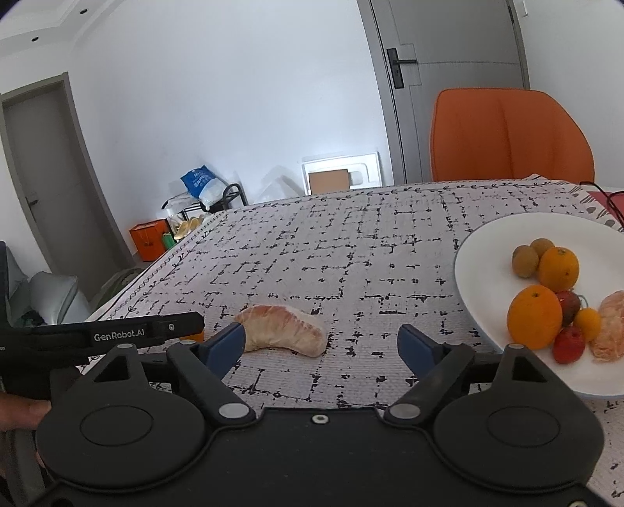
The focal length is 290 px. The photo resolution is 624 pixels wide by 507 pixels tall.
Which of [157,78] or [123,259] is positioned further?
[123,259]

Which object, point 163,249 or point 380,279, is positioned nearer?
point 380,279

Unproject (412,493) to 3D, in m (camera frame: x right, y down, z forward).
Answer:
(0.015, 0.038, 0.034)

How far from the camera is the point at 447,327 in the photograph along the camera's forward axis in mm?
193

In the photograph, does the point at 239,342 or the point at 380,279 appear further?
the point at 380,279

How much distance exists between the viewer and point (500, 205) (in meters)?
0.316

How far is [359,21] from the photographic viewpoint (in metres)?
1.164

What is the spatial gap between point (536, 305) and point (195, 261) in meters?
0.395

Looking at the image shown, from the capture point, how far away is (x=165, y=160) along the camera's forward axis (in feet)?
6.292

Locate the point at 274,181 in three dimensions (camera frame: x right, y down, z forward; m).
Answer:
(-0.271, -0.453, 1.669)

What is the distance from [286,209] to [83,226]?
8.050 ft

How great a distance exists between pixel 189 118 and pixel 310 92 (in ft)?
2.885

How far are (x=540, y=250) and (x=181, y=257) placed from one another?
1.486 ft

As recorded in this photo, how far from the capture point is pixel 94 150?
1871 millimetres

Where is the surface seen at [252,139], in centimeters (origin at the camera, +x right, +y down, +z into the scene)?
(-43.1, -74.6, 169.8)

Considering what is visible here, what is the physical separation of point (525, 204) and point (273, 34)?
5.436 ft

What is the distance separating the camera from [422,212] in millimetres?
350

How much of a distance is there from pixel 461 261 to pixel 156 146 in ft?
7.610

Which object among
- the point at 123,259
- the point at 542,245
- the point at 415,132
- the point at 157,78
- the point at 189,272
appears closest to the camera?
the point at 542,245

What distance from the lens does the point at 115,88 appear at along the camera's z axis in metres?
1.637

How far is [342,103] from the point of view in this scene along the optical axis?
57.32 inches

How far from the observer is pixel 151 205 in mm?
2178

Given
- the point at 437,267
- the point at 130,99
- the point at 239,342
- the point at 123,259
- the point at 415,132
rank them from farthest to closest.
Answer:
the point at 123,259, the point at 130,99, the point at 415,132, the point at 437,267, the point at 239,342
